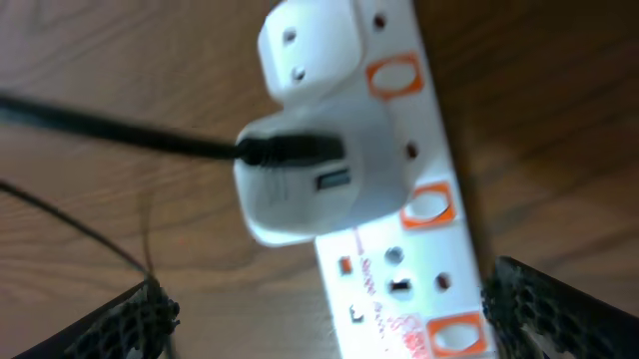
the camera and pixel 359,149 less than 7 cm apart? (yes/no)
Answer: no
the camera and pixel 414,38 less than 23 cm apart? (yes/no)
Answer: yes
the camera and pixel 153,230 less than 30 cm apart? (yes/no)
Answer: yes
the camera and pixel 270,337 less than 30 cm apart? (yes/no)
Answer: yes
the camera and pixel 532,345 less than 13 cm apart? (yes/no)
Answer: yes
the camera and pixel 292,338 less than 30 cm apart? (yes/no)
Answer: yes
